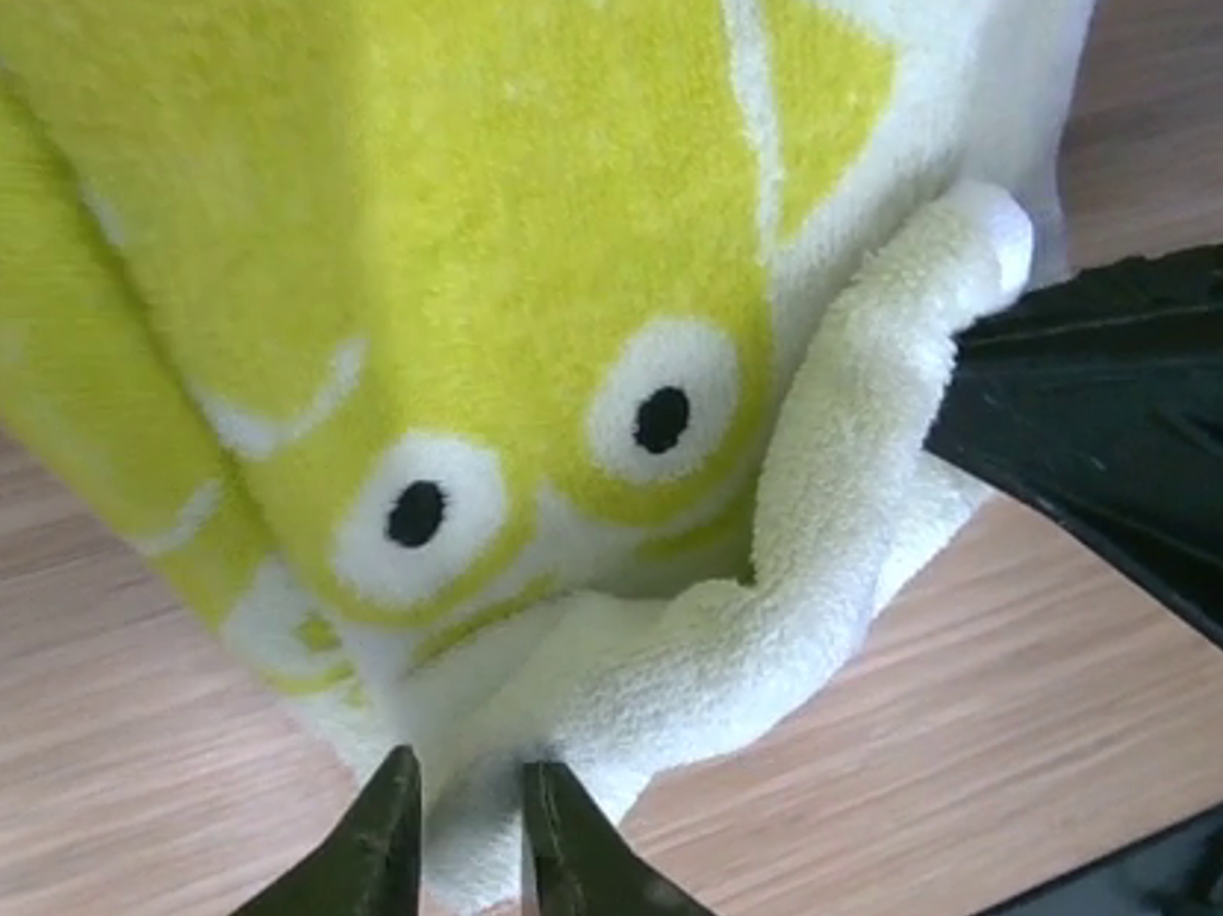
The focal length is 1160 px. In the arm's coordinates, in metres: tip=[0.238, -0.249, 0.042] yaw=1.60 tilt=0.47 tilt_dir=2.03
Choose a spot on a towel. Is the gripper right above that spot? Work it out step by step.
Towel: pixel (484, 284)
Spot straight below the gripper: (421, 678)
Offset right in the image ≈ 0.010 m
Offset up in the image ≈ 0.056 m
Image right, in the arm's axes = (cos(yaw), sin(yaw)) = (cos(1.60), sin(1.60)) = (-0.029, 1.000)
Image up, in the arm's axes = (-sin(yaw), cos(yaw)) = (-1.000, -0.029)
Move = offset right * image right + offset up * image up = 0.010 * (-0.029, 1.000) + 0.056 * (-1.000, -0.029) = (-0.056, 0.008) m
New position = tip + move = (0.238, -0.249) + (-0.056, 0.008) = (0.182, -0.241) m
Length of the move = sqrt((-0.056)^2 + 0.008^2) = 0.057 m
Lined up (within 0.02 m)? 0.057 >= 0.02, so no
